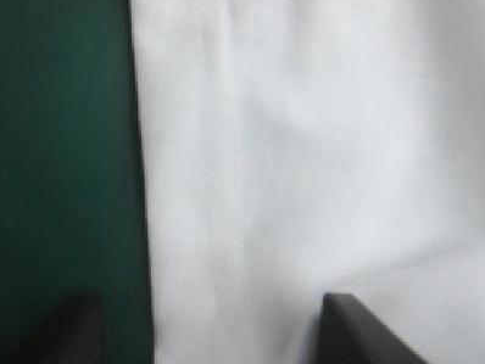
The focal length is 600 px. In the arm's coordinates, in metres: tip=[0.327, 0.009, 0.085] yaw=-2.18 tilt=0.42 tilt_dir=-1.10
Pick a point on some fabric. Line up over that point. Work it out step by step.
Fabric: pixel (373, 91)
Going straight down, the gripper lands at: (216, 335)
Offset right in the picture ≈ 0.038 m
Offset up in the picture ≈ 0.049 m
Picture right, in the arm's axes = (cos(yaw), sin(yaw)) = (cos(-2.18), sin(-2.18)) = (-0.572, -0.820)
Picture up, in the arm's axes = (-sin(yaw), cos(yaw)) = (0.820, -0.572)
Move = offset right × picture right + offset up × picture up = 0.038 × (-0.572, -0.820) + 0.049 × (0.820, -0.572) = (0.018, -0.059) m
Goal = tip + move = (0.327, 0.009) + (0.018, -0.059) = (0.345, -0.050) m
Distance to move = √(0.018² + (-0.059)²) = 0.062 m
Already lined up (within 0.02 m)? 0.062 ≥ 0.02, so no
